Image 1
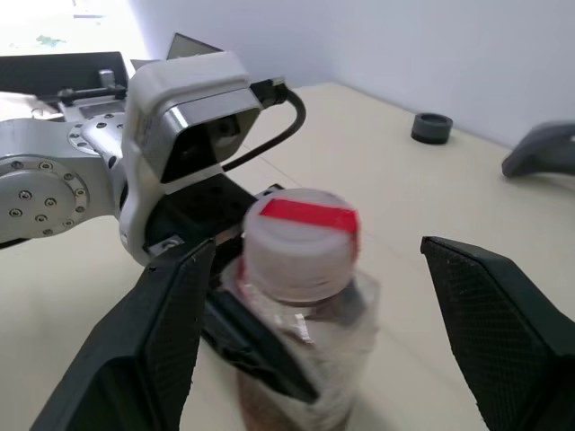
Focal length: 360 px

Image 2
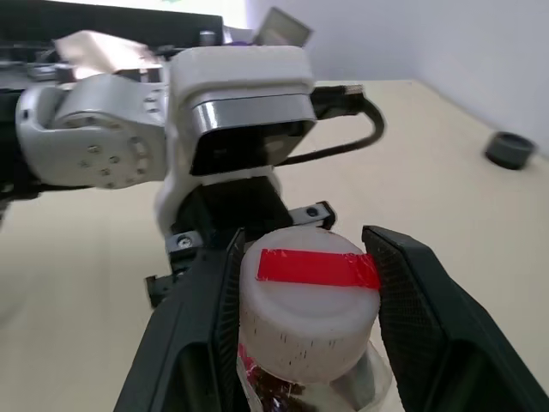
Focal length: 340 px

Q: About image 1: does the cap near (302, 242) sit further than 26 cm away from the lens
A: No
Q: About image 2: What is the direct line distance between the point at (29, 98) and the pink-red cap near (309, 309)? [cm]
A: 19.8
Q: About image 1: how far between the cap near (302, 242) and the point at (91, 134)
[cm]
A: 17.0
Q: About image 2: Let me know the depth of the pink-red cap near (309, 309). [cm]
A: 8.2
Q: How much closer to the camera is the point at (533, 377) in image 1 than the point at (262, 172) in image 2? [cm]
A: 10.3
